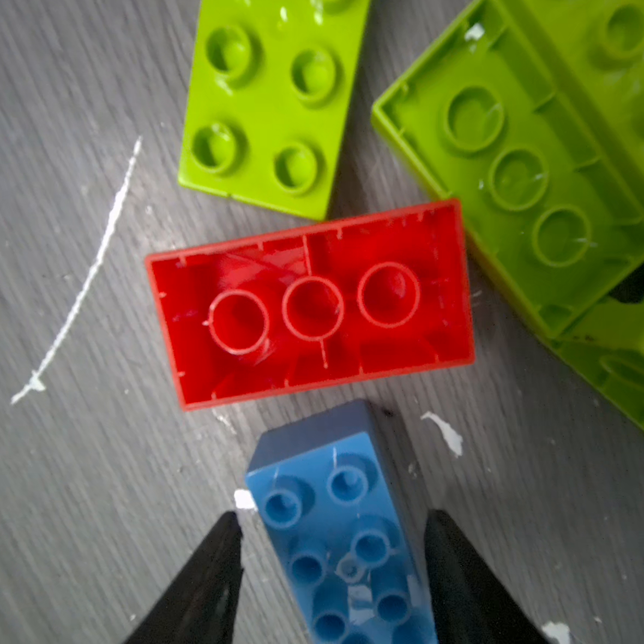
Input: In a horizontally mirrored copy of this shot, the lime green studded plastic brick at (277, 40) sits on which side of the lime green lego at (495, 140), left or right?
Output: right
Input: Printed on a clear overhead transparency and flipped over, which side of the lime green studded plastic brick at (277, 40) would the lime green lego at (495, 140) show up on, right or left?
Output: left
